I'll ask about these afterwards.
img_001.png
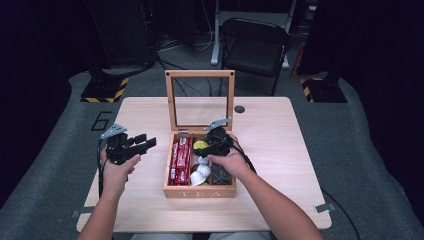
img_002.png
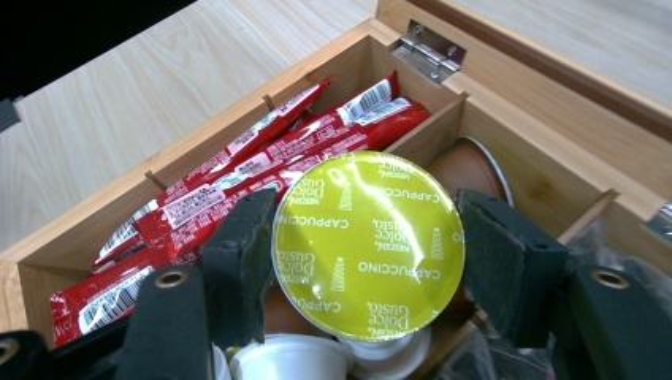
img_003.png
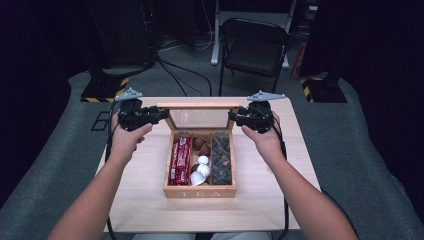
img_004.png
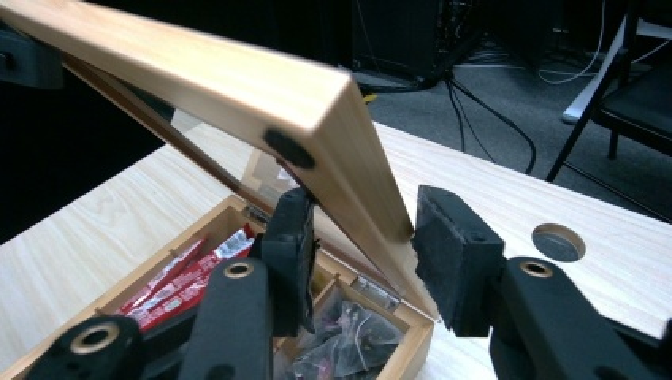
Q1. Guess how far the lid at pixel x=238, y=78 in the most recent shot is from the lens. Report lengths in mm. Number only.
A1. 56

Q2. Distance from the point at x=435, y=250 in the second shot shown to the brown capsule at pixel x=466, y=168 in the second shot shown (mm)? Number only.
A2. 90

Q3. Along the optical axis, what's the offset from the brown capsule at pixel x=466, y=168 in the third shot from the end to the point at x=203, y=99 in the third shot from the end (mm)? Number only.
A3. 142

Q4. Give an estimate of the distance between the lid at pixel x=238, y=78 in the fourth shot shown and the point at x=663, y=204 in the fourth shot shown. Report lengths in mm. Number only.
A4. 1522

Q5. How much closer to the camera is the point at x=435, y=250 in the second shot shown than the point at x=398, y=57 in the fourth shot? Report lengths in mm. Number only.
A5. 1641

